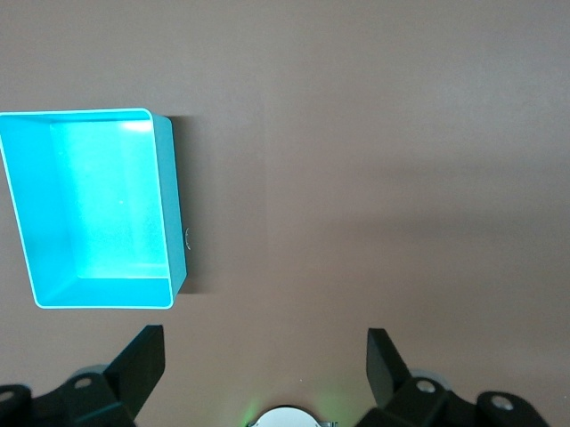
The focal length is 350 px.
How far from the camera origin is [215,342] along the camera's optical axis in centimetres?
70.1

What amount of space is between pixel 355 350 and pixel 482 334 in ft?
0.818

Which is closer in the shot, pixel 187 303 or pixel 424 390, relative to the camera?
pixel 424 390

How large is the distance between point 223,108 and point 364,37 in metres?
0.258

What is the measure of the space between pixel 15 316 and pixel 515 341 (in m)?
1.009

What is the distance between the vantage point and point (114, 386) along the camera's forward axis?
0.374 ft

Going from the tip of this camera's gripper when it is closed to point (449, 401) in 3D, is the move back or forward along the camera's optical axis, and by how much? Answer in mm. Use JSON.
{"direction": "back", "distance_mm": 64}

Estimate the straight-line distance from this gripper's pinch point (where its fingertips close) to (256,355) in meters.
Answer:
0.586

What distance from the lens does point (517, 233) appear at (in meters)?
0.621

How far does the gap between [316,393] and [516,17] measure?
30.28 inches

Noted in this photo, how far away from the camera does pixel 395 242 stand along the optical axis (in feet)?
2.081

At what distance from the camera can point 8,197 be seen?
641 mm

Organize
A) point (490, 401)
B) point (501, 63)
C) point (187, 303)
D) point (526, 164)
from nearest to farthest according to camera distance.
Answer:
point (490, 401) → point (501, 63) → point (526, 164) → point (187, 303)

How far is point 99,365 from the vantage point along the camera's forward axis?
725mm

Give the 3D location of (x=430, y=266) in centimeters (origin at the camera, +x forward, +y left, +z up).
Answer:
(64.3, -26.7, -9.2)

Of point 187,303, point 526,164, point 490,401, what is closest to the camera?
point 490,401

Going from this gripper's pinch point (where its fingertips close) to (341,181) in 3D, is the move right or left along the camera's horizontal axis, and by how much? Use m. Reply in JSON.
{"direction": "right", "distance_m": 0.105}

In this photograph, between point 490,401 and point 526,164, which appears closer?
point 490,401

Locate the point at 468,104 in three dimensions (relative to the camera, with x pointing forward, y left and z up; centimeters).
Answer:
(57.1, -30.2, 18.8)

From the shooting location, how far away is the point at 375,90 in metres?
0.571

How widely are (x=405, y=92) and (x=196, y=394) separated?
725 mm

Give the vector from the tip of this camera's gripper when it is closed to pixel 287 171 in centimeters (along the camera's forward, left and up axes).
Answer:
(44.6, -0.9, 14.4)

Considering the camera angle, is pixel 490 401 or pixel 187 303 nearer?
pixel 490 401

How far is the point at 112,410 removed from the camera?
3.48 inches

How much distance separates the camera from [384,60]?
0.559 metres

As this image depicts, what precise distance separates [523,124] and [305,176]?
37.7cm

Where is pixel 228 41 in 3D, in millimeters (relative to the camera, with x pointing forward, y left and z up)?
(561, 97, 288)
